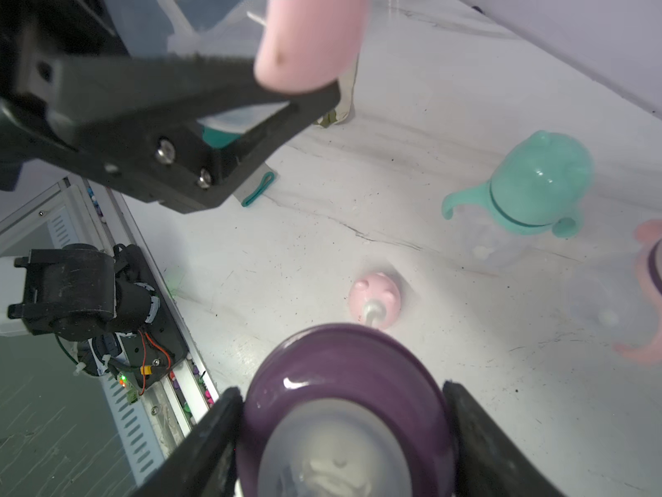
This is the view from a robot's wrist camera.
What's the distance from my viewpoint to point x=394, y=107, in cm? Digits only. 46.6
what depth is point x=406, y=241 at
[cm] Digits only. 39.1
Distance of point x=579, y=23 from the lens, in cm? Digits only. 41.9
camera to point x=149, y=72 distance pls
[cm] Digits only. 7.7
I want to know how far point x=301, y=276 is from the camera. [cm] Digits only. 40.1
Say the depth of point x=66, y=18. [cm] Digits only. 8.5
